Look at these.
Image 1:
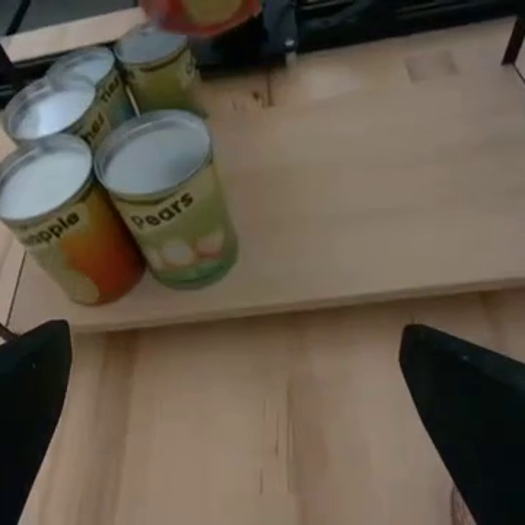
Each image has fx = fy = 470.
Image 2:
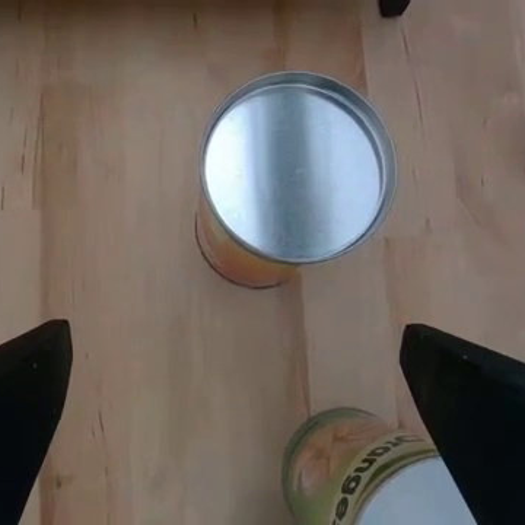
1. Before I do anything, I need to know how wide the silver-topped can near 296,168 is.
68 millimetres
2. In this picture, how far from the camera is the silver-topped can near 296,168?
162 millimetres
